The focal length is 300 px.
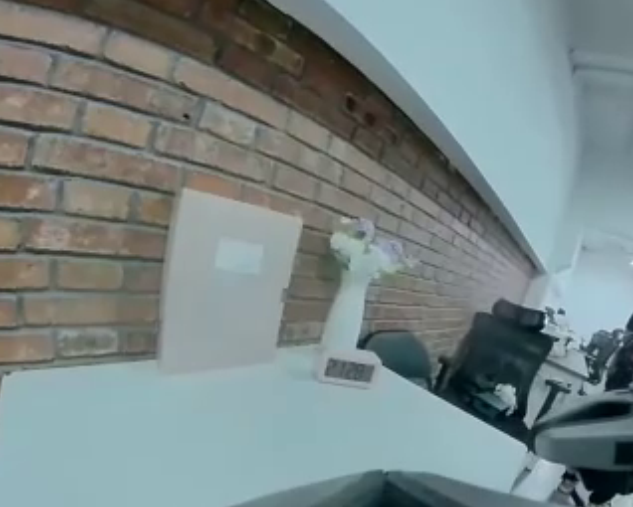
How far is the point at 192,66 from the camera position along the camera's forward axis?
1.674ft

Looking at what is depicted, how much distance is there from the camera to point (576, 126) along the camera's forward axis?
220.5 cm

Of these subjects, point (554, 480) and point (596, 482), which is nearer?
point (596, 482)

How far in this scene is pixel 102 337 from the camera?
49.3cm

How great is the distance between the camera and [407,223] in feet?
3.352

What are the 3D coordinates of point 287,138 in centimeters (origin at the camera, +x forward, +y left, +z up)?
(66.7, 6.6, 25.0)

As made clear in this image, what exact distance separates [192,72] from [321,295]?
58.8 cm

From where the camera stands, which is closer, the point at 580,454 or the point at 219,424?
the point at 580,454

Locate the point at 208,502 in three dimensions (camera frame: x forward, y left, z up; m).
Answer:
(0.269, 0.138, -0.270)

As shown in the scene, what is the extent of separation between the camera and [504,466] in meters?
0.390

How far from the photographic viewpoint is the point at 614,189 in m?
2.538

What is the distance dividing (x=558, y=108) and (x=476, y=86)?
141.9cm

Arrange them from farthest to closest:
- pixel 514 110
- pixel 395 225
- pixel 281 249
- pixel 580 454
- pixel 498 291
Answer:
pixel 498 291
pixel 514 110
pixel 395 225
pixel 281 249
pixel 580 454

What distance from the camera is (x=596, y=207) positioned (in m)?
2.691

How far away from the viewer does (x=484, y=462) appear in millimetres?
402

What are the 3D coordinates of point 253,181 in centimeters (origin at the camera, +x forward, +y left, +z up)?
(63.9, 12.9, 14.8)

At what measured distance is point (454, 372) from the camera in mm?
1559

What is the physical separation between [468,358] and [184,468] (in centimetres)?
173.5

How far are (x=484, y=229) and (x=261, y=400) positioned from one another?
1.517m

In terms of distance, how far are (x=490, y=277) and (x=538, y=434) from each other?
1934 mm

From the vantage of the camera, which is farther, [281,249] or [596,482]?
[281,249]

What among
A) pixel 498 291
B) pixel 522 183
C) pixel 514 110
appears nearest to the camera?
pixel 514 110

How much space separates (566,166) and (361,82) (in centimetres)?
263.8
